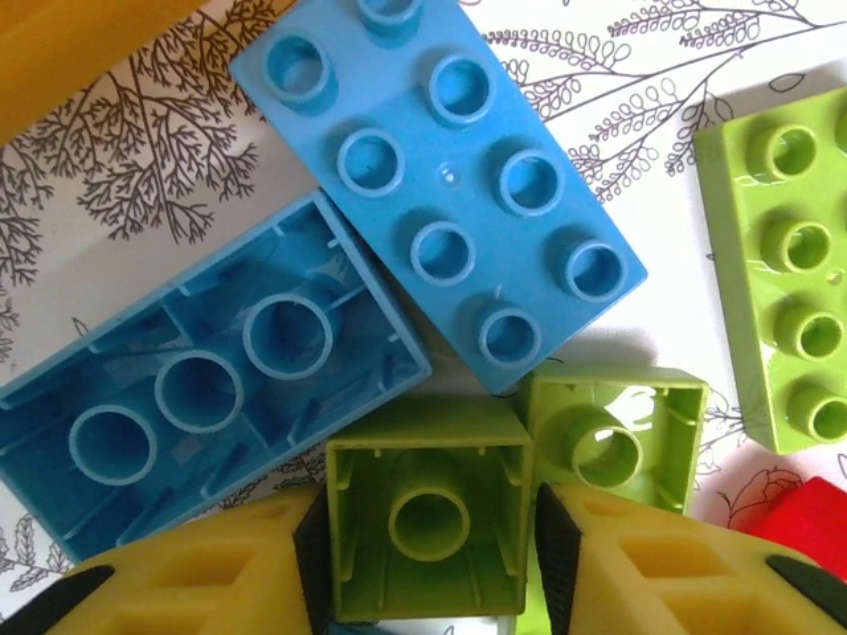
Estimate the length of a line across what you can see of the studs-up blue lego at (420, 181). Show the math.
Physical size ≈ 3.1 cm
Edges: (358, 231), (523, 100)
Apparent size = √((523 − 358)² + (231 − 100)²) = 211 px
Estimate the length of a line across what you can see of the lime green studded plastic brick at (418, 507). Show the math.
Physical size ≈ 3.2 cm
Edges: (330, 512), (529, 502)
Apparent size = √((529 − 330)² + (512 − 502)²) = 199 px
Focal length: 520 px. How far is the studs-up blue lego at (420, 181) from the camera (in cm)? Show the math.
Distance = focal length × physical size ÷ apparent size = 520 × 3.1 ÷ 211 = 7.6 cm
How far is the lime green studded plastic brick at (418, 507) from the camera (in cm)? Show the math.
Distance = focal length × physical size ÷ apparent size = 520 × 3.2 ÷ 199 = 8.4 cm
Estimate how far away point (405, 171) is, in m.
0.07
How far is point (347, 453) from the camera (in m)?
0.09
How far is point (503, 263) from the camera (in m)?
0.08
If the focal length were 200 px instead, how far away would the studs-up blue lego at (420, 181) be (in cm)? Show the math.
Distance = focal length × physical size ÷ apparent size = 200 × 3.1 ÷ 211 = 2.9 cm
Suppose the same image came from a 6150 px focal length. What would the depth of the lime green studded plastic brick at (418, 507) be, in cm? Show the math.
Distance = focal length × physical size ÷ apparent size = 6150 × 3.2 ÷ 199 = 98.9 cm
